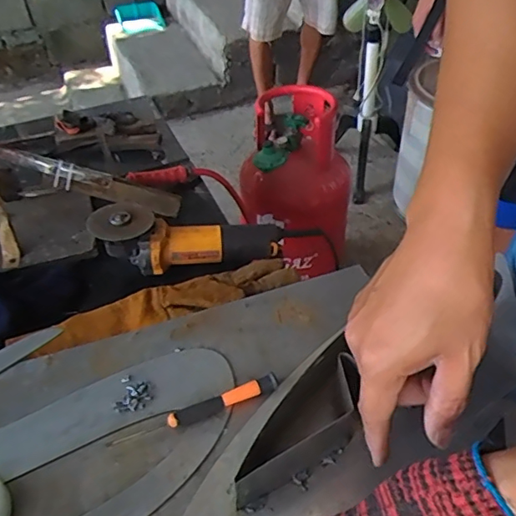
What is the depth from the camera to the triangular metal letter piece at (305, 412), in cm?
40.6
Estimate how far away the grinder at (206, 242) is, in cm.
80.3
